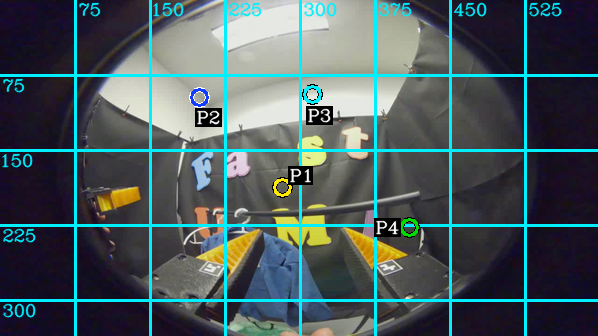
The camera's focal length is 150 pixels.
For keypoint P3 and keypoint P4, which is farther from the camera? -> keypoint P3
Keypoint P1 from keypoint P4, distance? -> 94.7 centimeters
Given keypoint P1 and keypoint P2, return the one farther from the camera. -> keypoint P2
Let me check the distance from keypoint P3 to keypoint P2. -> 196.8 centimeters
